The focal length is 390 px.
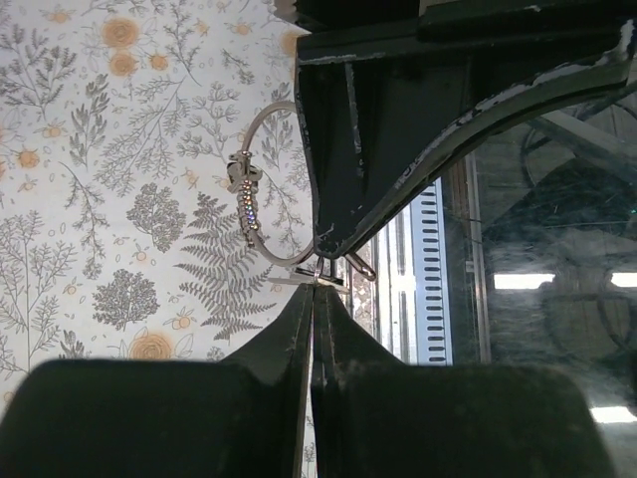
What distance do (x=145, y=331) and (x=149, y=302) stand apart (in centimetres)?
2.8

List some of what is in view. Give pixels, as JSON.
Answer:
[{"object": "keyring", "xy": [250, 199]}]

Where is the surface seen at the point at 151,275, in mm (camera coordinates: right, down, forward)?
(-172, 32, 392)

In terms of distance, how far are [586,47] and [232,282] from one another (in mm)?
359

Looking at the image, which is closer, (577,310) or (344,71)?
(344,71)

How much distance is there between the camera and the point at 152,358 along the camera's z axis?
378mm

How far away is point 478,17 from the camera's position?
0.095 m

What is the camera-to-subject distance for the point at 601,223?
0.485 m

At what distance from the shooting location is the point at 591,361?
0.446 metres

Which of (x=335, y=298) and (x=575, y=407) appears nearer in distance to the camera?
(x=575, y=407)

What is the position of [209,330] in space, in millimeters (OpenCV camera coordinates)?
(-112, 87, 390)

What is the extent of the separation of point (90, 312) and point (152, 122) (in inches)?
8.24

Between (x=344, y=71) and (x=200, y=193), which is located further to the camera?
(x=200, y=193)

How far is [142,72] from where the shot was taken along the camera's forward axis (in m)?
0.432

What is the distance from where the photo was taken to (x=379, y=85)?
0.134m

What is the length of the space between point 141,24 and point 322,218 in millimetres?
427

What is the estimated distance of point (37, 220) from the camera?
0.385 metres

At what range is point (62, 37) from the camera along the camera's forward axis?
0.426m
